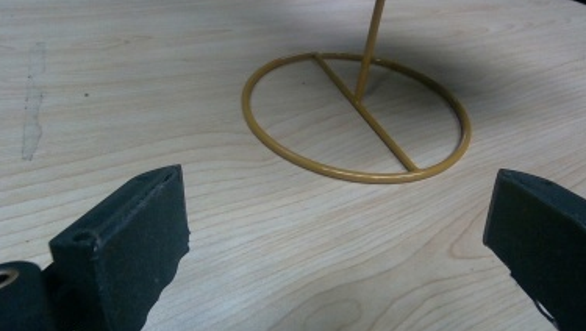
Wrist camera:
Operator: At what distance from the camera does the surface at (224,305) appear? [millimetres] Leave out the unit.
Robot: 131
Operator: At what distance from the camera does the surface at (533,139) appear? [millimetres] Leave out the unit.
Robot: 230
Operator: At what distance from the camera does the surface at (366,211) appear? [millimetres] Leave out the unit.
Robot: 171
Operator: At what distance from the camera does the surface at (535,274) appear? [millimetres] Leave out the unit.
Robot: 74
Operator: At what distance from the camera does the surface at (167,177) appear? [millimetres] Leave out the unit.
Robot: 84
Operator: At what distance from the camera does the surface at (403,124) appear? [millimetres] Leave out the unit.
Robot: 233
